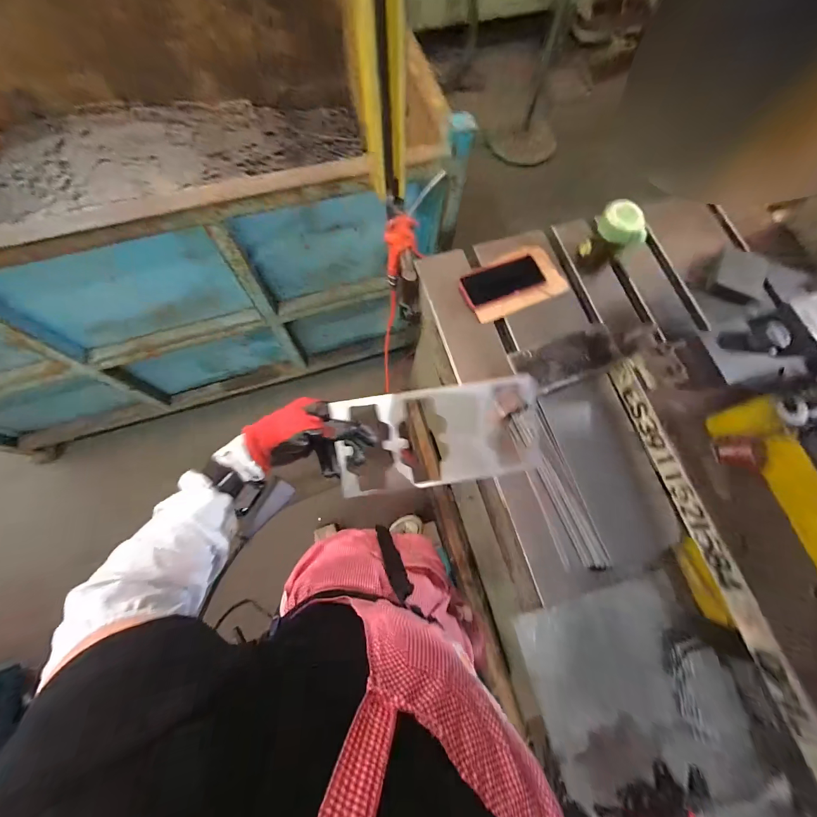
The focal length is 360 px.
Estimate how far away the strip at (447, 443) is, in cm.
44.3
